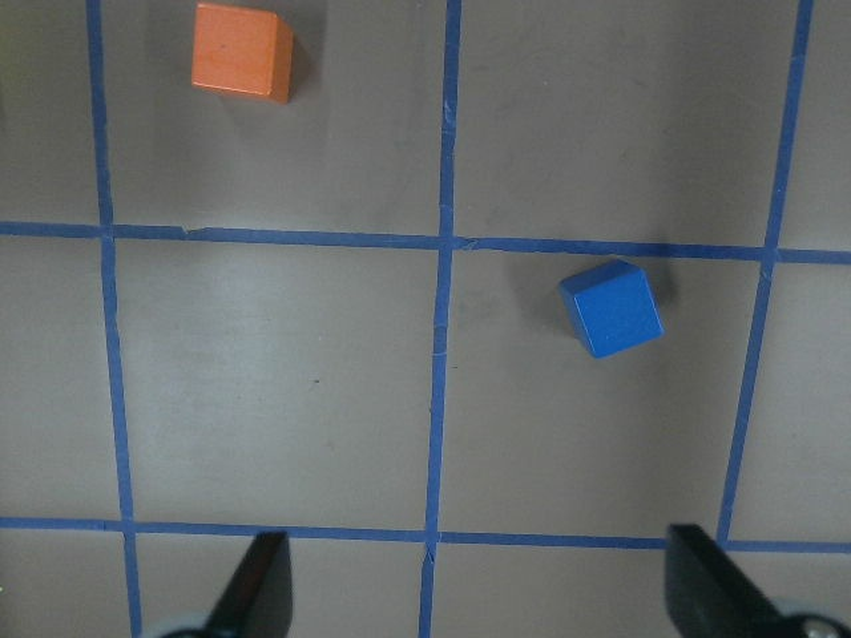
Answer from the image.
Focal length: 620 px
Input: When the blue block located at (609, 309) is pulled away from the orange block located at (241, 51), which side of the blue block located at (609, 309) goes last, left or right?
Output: left
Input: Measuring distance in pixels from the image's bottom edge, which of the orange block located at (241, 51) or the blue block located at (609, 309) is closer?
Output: the blue block
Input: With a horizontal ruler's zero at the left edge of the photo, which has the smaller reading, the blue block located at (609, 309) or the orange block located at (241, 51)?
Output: the orange block
